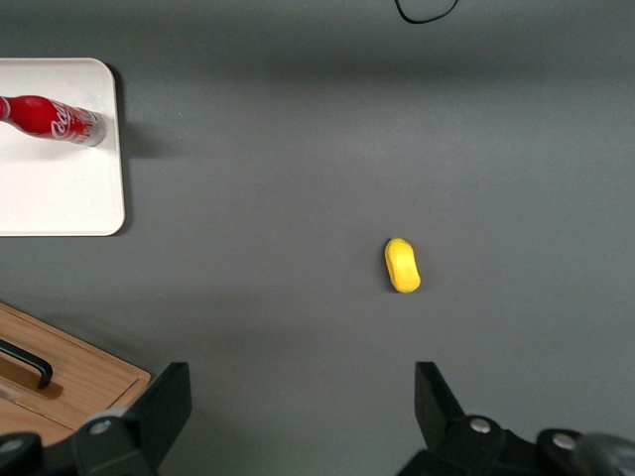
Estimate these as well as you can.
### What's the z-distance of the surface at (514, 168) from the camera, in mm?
around 598 mm

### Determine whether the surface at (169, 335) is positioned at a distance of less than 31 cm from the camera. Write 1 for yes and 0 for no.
0

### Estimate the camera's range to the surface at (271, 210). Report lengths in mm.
around 605 mm

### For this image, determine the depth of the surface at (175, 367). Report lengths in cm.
around 13.4 cm

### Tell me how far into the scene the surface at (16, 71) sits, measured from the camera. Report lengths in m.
around 0.573 m

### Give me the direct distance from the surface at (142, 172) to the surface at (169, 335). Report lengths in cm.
around 27.0 cm

